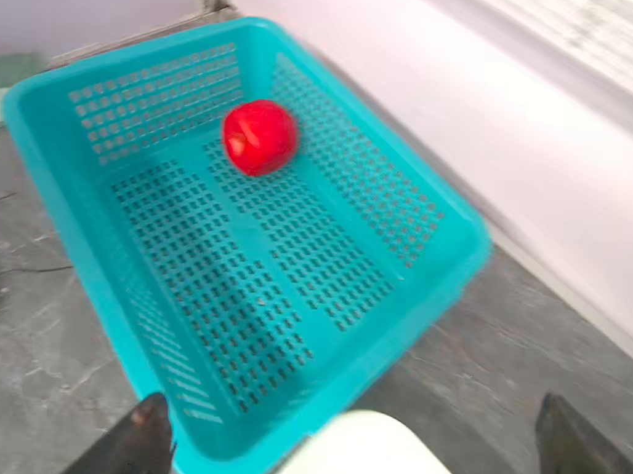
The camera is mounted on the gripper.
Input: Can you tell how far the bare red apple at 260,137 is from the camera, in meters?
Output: about 0.42 m
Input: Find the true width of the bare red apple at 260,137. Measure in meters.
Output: about 0.08 m
